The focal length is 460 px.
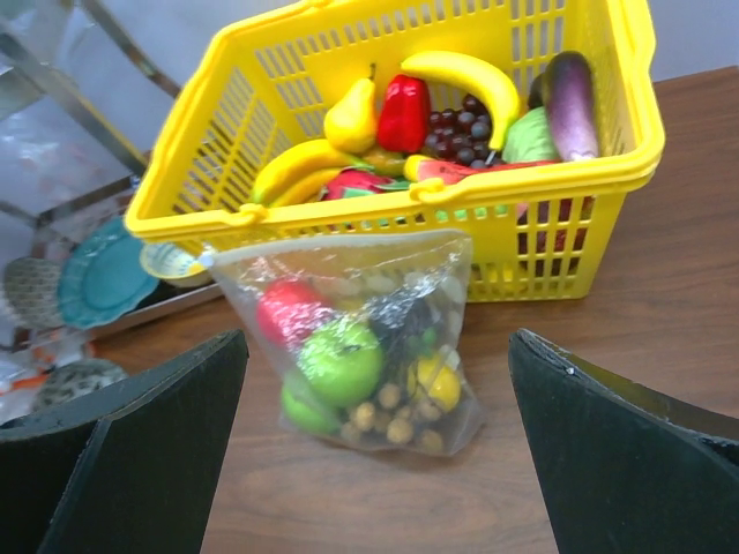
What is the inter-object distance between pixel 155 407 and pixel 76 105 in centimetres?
44.9

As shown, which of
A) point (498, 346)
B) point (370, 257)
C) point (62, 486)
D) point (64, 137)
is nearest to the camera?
point (62, 486)

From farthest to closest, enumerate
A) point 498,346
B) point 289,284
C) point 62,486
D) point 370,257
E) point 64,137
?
point 64,137 > point 498,346 > point 289,284 > point 370,257 > point 62,486

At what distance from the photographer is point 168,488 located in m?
0.10

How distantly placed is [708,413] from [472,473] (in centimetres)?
39.5

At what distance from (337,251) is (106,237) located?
0.53 metres

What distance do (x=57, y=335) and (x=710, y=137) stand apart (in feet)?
3.04

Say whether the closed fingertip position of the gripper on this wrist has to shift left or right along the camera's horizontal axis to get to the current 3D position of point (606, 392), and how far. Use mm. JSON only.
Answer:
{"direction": "right", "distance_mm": 46}

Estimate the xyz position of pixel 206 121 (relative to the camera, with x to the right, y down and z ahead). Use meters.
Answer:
(-0.199, -0.187, 0.519)

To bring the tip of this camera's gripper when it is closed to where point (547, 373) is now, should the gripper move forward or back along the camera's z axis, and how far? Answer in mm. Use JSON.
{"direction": "back", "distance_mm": 36}

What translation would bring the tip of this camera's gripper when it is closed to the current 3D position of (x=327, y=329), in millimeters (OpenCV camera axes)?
(-46, 24, 270)

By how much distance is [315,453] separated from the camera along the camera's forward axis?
0.50 metres

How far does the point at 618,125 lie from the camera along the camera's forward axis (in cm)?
33.8

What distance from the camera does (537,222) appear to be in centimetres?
35.8

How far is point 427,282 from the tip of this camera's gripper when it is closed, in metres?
0.25

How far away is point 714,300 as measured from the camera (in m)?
0.44

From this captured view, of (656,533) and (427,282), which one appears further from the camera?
(427,282)

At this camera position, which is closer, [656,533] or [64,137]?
[656,533]

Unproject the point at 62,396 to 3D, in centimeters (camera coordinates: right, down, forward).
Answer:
(-42.2, 15.0, 59.9)

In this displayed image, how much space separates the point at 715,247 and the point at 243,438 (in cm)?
56.5

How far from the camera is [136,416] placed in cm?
8.3

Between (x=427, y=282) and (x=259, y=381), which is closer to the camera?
(x=427, y=282)

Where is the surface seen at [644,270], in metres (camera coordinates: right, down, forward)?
(0.284, -0.014, 0.481)

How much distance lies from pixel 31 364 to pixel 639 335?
0.83 m

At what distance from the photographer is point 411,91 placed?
1.773 ft

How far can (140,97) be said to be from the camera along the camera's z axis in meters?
0.69

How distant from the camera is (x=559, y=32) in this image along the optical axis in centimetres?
50.0
